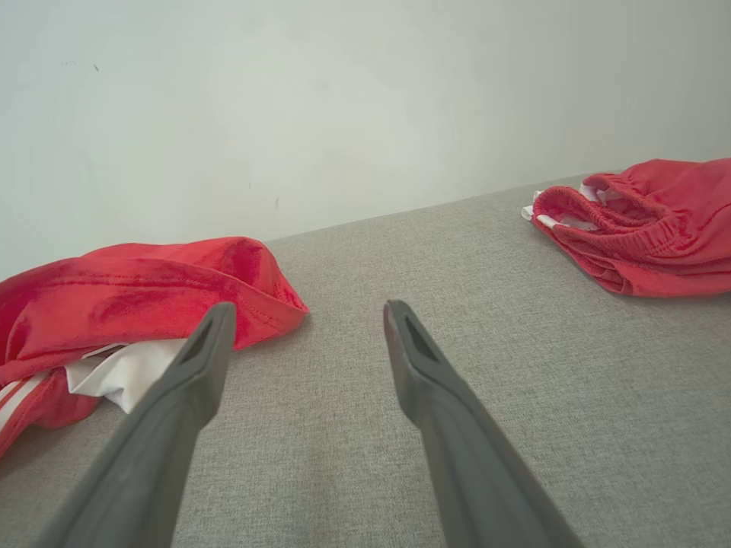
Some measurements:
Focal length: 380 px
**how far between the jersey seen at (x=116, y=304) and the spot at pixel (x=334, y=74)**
Approximately 43.8 cm

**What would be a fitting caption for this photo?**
Gripper between two crumpled garments

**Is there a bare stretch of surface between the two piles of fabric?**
Yes, there is an empty stretch of surface between them.

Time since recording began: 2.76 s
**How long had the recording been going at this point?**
2.76 s

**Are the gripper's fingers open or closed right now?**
Open

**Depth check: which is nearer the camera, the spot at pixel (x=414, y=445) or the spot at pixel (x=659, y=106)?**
The spot at pixel (x=414, y=445)

